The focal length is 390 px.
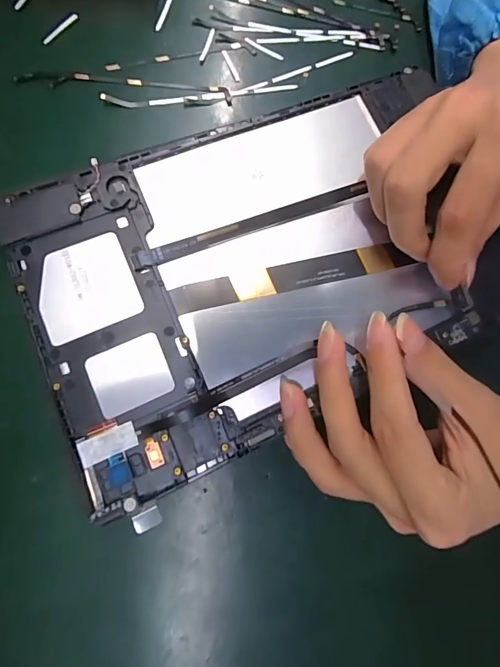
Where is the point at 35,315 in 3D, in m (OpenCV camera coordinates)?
(-0.092, -0.011, 0.177)

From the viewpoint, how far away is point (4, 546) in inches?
8.49

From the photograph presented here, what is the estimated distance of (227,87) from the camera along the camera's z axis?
0.814 feet

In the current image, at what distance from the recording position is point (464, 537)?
0.489 feet

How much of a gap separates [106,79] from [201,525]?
0.279 m

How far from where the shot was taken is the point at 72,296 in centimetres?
17.9

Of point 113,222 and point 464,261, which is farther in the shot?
point 113,222

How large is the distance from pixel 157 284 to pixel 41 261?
5.3 cm

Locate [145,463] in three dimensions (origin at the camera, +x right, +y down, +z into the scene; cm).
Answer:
(-4.2, 5.0, 17.4)

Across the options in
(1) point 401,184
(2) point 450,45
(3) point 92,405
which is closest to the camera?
(1) point 401,184

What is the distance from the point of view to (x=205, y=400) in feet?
0.573

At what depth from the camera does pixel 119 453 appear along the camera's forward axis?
0.173 meters

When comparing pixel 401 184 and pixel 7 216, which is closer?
pixel 401 184

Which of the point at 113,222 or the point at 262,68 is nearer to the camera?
the point at 113,222

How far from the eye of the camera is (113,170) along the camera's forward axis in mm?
181

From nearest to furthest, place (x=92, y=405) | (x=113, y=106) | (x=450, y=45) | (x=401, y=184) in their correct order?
1. (x=401, y=184)
2. (x=92, y=405)
3. (x=450, y=45)
4. (x=113, y=106)

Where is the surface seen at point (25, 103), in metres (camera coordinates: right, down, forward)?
(-0.147, -0.155, 0.247)

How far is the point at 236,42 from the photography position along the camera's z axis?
254 millimetres

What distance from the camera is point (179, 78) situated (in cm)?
24.8

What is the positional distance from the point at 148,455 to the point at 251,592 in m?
0.100

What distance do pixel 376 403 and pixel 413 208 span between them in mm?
80

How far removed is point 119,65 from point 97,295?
0.595ft

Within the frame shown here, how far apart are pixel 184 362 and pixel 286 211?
8.6 cm
